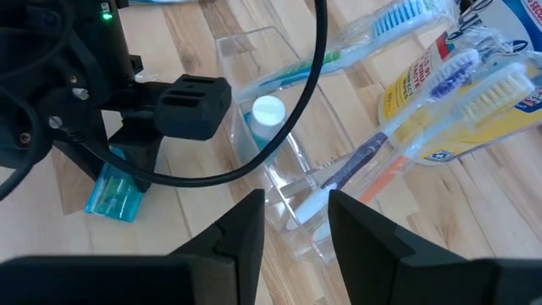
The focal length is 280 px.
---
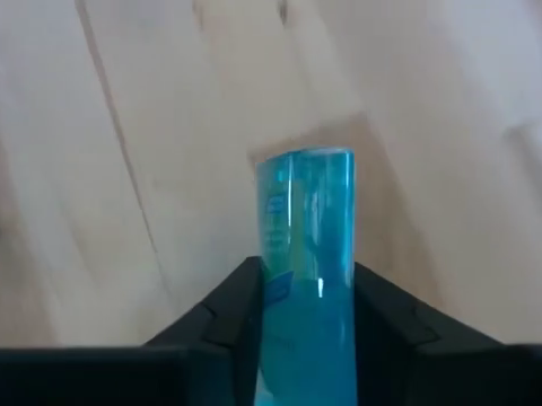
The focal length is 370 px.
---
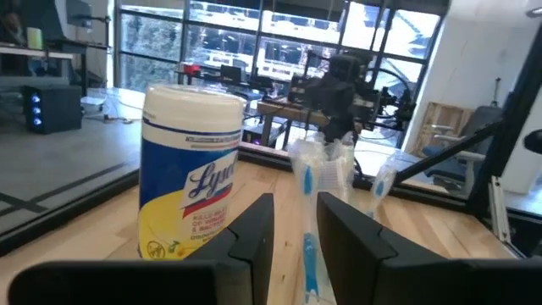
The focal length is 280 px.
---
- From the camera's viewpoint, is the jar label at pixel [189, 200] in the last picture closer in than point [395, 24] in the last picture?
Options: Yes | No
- Yes
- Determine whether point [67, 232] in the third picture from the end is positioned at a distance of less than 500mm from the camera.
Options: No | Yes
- Yes
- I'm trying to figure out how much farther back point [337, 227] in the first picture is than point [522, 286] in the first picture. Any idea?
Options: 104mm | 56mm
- 56mm
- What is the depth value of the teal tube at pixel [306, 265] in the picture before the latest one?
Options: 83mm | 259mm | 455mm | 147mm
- 83mm
